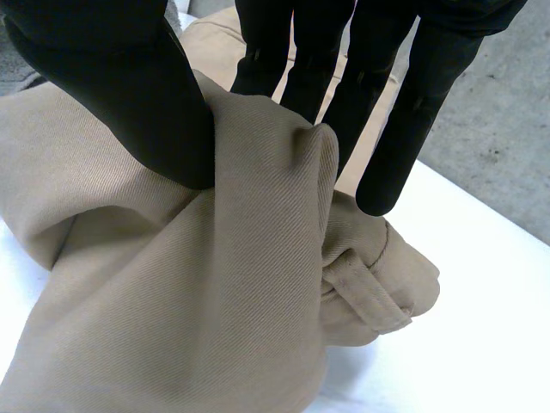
(1) Roughly how far is the point at (433, 254) from the point at (430, 162) in the actual scene?
Solution: 24.9 centimetres
(2) Depth of the point at (531, 20) from the viewer?
Solution: 47.2 centimetres
(3) how much behind the point at (433, 254) is the point at (530, 151)
Solution: 9.2 centimetres
(4) Which one is less deep in the scene, the point at (462, 133) or the point at (518, 34)?
Solution: the point at (518, 34)
(5) distance from the point at (512, 40) to the point at (518, 34)?
Solution: 0.9 centimetres
(6) Which sits closer to the camera, the point at (512, 40) or the point at (430, 162), in this frame?
Solution: the point at (512, 40)
